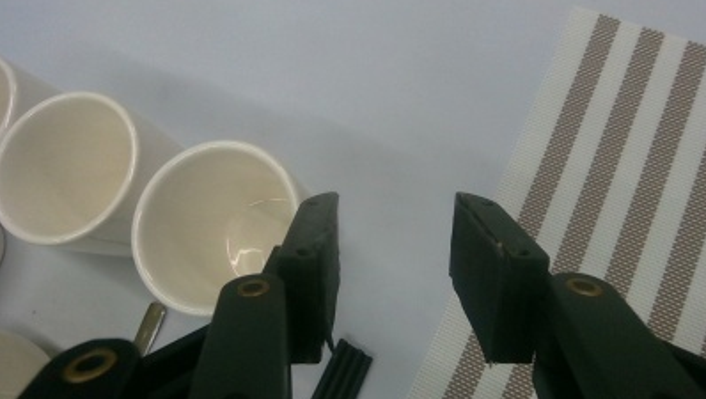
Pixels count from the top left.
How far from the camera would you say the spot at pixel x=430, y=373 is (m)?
0.177 m
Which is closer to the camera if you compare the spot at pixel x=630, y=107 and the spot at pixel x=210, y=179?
the spot at pixel x=210, y=179
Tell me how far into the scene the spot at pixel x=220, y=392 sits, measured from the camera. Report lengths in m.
0.049 m
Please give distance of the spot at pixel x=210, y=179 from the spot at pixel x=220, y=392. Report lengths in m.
0.122 m
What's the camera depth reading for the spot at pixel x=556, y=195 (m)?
0.187 m
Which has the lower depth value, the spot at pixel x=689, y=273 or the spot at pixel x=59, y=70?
the spot at pixel x=689, y=273
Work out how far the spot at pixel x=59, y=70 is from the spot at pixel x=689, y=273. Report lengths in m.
0.371 m
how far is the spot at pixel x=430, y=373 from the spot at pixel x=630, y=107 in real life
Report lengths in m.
0.166 m
